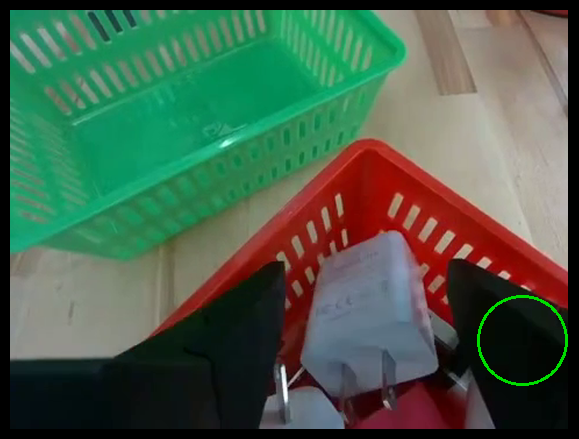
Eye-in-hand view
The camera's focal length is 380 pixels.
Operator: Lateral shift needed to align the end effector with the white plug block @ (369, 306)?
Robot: 0.002 m left.
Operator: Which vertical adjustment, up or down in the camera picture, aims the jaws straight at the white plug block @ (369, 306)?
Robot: Down.
